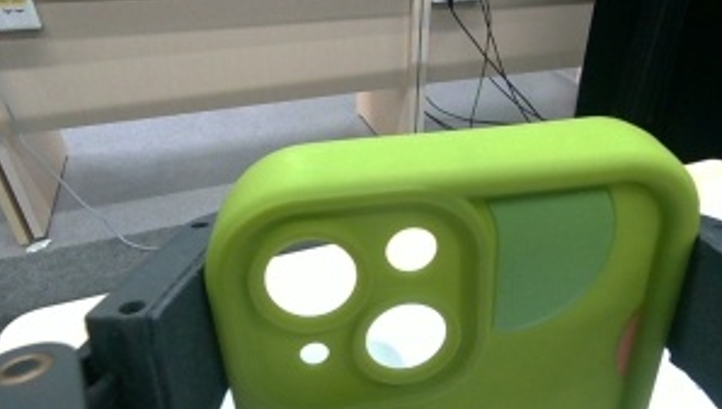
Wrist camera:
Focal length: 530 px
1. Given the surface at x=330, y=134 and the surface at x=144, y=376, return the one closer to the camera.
the surface at x=144, y=376
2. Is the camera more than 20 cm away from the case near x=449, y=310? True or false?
false
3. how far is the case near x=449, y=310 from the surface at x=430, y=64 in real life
173 cm
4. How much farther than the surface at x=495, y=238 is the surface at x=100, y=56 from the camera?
137 cm
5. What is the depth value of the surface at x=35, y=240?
161 cm
